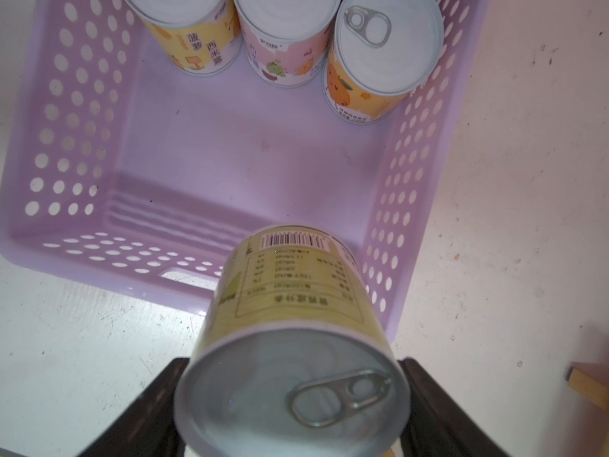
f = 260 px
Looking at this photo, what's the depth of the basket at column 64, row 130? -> 17.1 centimetres
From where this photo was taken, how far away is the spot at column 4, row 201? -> 14.8 centimetres
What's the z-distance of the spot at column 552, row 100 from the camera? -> 25.4 centimetres
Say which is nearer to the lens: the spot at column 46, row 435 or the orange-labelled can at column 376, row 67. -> the orange-labelled can at column 376, row 67
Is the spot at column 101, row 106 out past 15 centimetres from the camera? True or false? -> true
